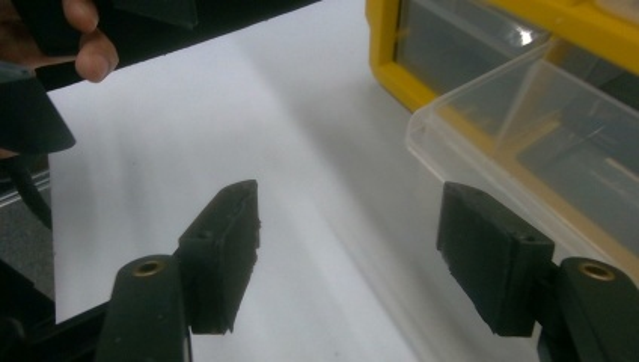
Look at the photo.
The surface at x=582, y=151 or the surface at x=163, y=157: which one is nearer the camera?
the surface at x=582, y=151
Quick one: depth of the surface at x=305, y=83 (cm)?
roughly 31.4 cm
Range to the surface at x=15, y=243 (cm)?
roughly 92.4 cm
How far off is the surface at x=71, y=24 from whoever took this picture (cm)?
roughly 14.3 cm
Can you tell how far the surface at x=38, y=260 is from the camera (cm)?
roughly 88.7 cm
